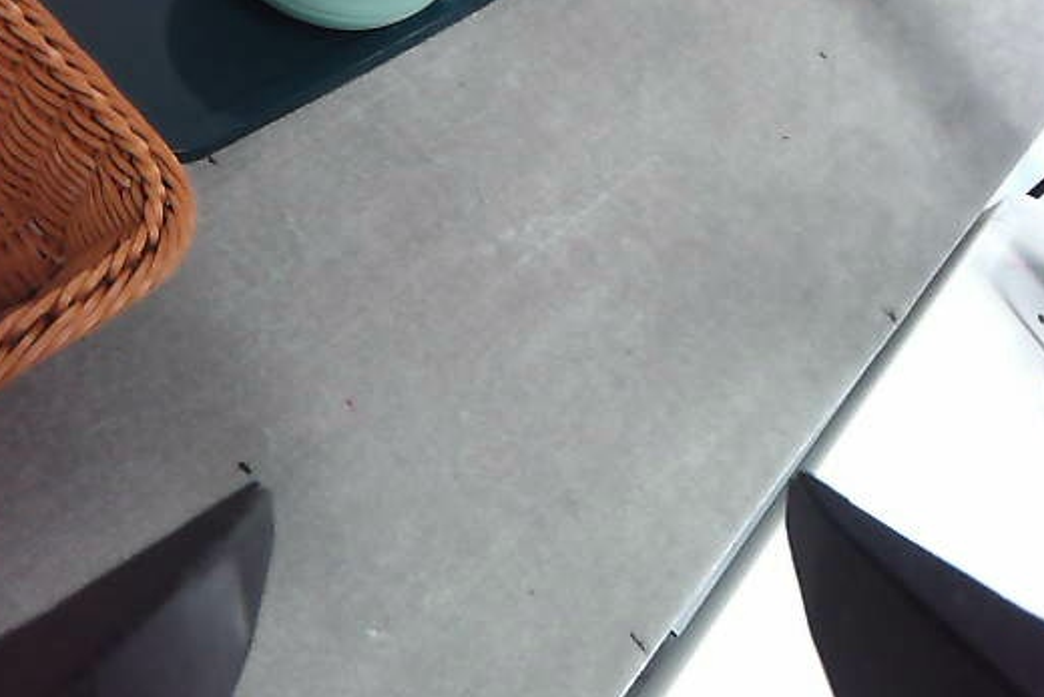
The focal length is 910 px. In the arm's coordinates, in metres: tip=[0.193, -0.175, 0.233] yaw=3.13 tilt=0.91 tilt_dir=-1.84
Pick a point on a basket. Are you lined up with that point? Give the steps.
Basket: pixel (47, 203)
Going straight down, the gripper lands at: (331, 680)
Gap right in the image: about -0.115 m
Gap up in the image: about 0.142 m
Image right, in the arm's axes = (cos(yaw), sin(yaw)) = (cos(3.13), sin(3.13)) = (-1.000, 0.012)
Image up, in the arm's axes = (-sin(yaw), cos(yaw)) = (-0.012, -1.000)
Move = gap right * image right + gap up * image up = -0.115 * (-1.000, 0.012) + 0.142 * (-0.012, -1.000) = (0.113, -0.143) m
Goal = tip + move = (0.193, -0.175) + (0.113, -0.143) = (0.306, -0.318) m
Distance to move = sqrt(0.113^2 + (-0.143)^2) = 0.182 m
Lined up (within 0.02 m)? 0.182 >= 0.02, so no
